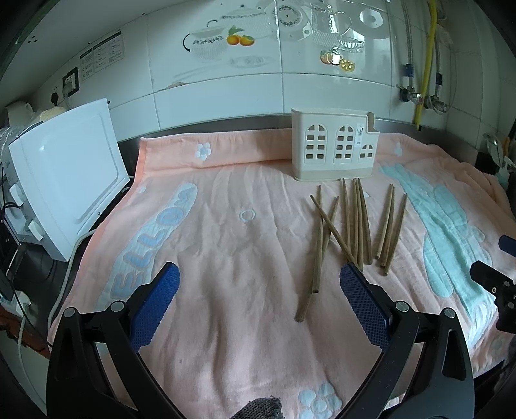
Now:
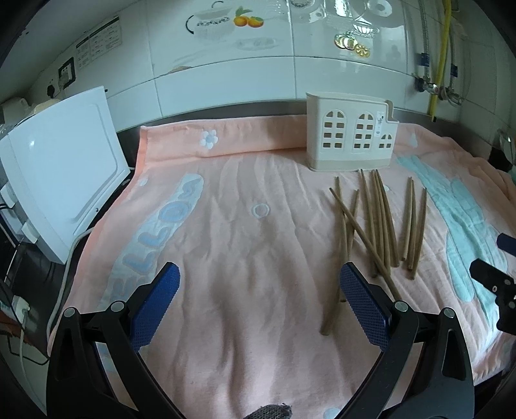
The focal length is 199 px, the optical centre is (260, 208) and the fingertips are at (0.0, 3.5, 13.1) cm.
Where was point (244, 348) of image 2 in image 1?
[227, 329]
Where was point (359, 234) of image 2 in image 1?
[335, 236]
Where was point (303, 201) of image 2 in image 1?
[286, 208]
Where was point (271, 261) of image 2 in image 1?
[254, 257]
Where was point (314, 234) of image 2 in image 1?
[294, 235]
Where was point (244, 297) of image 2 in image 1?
[229, 287]
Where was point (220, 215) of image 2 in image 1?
[211, 219]
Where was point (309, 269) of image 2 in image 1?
[287, 264]
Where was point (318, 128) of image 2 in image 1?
[301, 141]
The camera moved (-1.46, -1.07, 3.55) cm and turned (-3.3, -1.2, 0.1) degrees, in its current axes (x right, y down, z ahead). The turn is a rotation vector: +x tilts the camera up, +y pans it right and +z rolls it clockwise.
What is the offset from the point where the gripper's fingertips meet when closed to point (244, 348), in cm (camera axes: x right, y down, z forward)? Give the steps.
In image 1: (227, 329)
Lens distortion: too large to triangulate
Estimated depth ≈ 14.2 cm
Right of the camera ≈ -1.3 cm
Down from the camera ≈ 12.2 cm
Offset = (right, down, depth) - fingertips = (-1.3, 12.2, 14.2) - (0.0, 3.5, 13.1) = (-1.3, 8.7, 1.1) cm
Between the fingers? no
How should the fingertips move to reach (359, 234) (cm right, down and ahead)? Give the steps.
In image 1: (335, 236)
Lens distortion: too large to triangulate
Estimated depth ≈ 22.3 cm
Right of the camera ≈ 12.3 cm
Down from the camera ≈ 3.3 cm
Offset = (right, down, depth) - fingertips = (12.3, 3.3, 22.3) - (0.0, 3.5, 13.1) = (12.3, -0.2, 9.2) cm
Between the fingers? no
